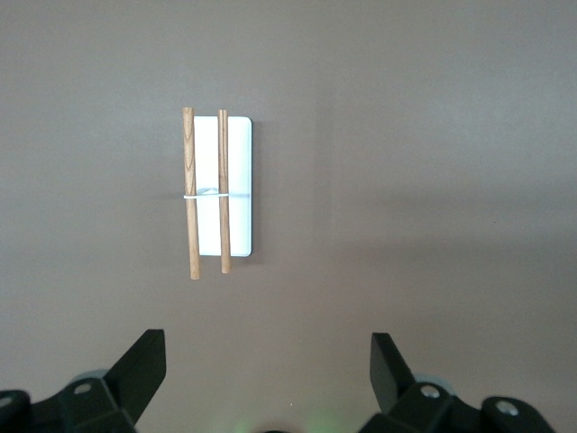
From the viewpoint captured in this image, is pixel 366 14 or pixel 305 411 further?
pixel 305 411

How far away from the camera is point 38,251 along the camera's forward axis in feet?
2.101

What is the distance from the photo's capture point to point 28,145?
1.992 feet

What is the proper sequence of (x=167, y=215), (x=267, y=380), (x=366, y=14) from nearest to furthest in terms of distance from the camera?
(x=366, y=14), (x=167, y=215), (x=267, y=380)

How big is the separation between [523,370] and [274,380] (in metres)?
0.467

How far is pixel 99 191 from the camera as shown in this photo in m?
0.618

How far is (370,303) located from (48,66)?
69.2cm

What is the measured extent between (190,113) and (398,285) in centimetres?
44.9

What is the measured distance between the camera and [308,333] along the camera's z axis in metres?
0.650

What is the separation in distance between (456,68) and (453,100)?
0.050 m

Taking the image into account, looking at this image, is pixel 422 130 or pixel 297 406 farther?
pixel 297 406

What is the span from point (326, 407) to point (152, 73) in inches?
26.97

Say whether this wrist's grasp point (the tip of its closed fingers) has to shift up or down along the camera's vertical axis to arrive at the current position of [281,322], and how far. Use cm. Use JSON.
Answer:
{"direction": "down", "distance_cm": 12.7}

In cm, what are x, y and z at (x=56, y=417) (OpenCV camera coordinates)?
(-6.8, 5.7, 10.0)

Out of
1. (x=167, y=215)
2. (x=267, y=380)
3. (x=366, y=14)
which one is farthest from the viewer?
(x=267, y=380)

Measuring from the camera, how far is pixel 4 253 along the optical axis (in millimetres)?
643

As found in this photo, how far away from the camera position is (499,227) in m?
0.603

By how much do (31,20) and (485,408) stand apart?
2.548 ft

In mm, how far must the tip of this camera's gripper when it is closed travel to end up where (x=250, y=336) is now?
520

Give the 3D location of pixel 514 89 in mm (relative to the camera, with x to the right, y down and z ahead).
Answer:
(363, -212, 563)

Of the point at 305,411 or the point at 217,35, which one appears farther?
the point at 305,411

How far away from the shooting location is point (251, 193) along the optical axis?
604 millimetres

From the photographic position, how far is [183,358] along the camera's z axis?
66.9 centimetres

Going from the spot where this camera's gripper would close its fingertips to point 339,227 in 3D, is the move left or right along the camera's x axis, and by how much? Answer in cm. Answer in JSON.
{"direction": "right", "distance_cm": 9.5}

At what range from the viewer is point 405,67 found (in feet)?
1.849

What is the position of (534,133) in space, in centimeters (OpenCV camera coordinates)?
(40.2, -14.5, 57.3)

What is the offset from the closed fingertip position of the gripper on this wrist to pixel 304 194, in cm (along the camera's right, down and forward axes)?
(3.3, -10.7, 44.2)
